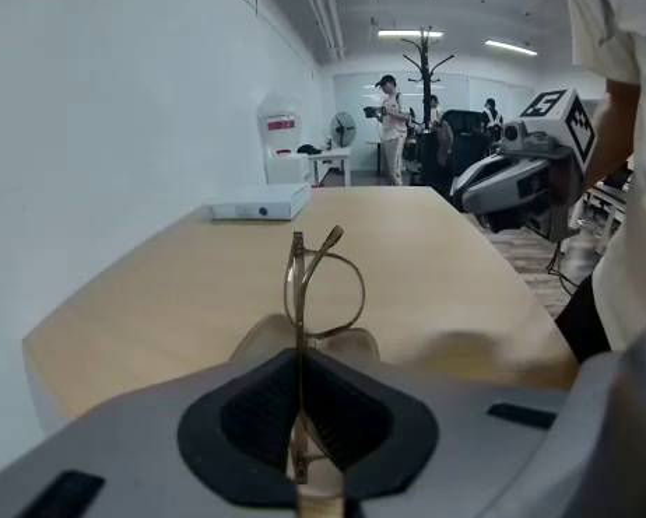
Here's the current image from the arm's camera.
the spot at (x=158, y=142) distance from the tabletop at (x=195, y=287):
0.614 m
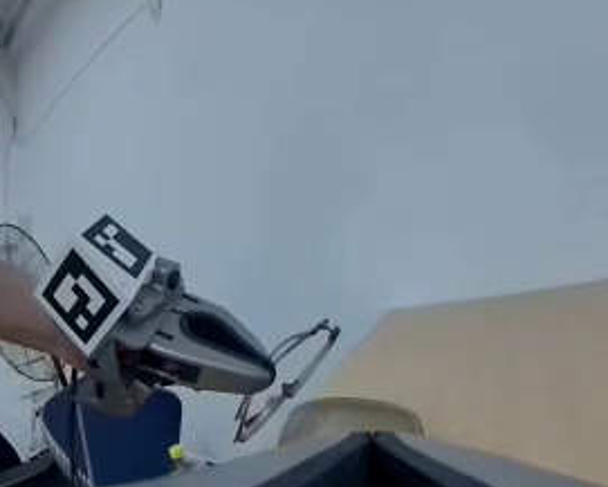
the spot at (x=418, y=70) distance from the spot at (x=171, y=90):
0.911 m
